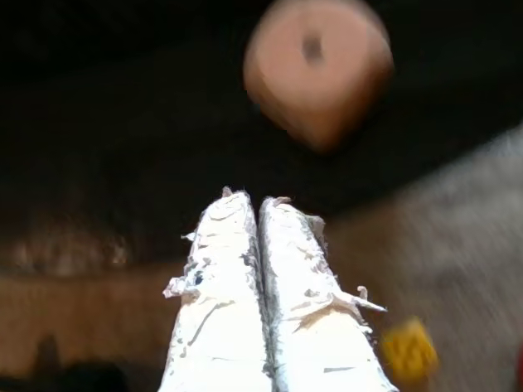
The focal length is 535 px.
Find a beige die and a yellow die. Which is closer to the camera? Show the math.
Beige die: pixel (317, 60), depth: about 23.4 cm
Yellow die: pixel (409, 348), depth: about 64.2 cm
Comparison: 23.4 < 64.2
Answer: beige die
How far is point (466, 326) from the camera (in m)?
0.65
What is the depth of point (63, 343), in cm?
79.4
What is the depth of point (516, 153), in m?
0.66
